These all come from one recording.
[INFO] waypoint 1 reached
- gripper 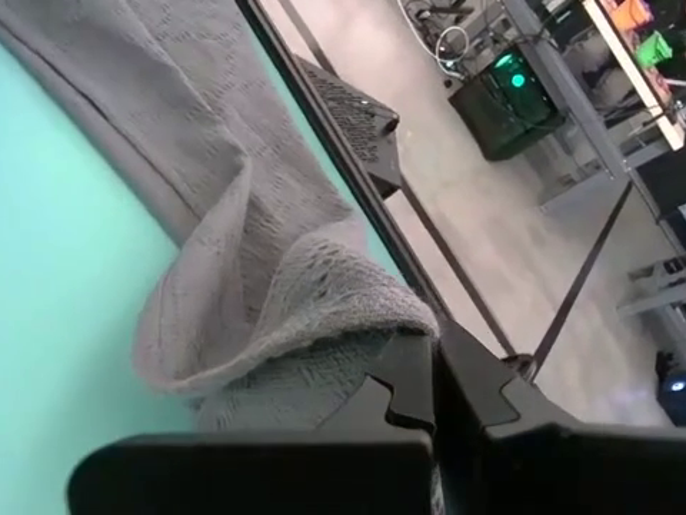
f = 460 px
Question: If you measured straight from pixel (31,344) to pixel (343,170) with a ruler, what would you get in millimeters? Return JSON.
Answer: {"answer_mm": 335}

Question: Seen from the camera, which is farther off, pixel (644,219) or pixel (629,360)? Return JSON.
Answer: {"answer": "pixel (644,219)"}

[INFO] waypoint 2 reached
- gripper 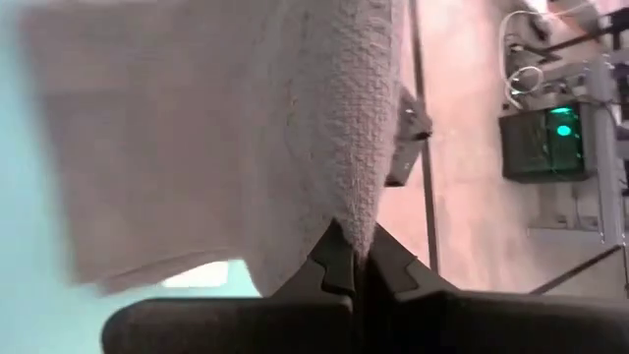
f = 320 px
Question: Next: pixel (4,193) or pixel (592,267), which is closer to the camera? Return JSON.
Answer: {"answer": "pixel (4,193)"}

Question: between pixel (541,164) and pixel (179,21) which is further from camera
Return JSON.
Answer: {"answer": "pixel (541,164)"}

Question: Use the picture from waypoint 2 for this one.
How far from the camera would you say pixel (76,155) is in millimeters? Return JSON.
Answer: {"answer_mm": 267}

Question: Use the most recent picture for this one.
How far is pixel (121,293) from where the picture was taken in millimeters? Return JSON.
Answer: {"answer_mm": 278}

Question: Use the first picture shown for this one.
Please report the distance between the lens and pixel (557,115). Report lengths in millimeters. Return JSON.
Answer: {"answer_mm": 2413}

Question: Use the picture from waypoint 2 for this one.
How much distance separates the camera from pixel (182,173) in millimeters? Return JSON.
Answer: {"answer_mm": 312}

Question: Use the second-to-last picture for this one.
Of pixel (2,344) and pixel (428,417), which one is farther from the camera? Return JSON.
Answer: {"answer": "pixel (2,344)"}

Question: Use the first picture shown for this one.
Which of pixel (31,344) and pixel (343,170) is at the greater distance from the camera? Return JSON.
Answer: {"answer": "pixel (343,170)"}

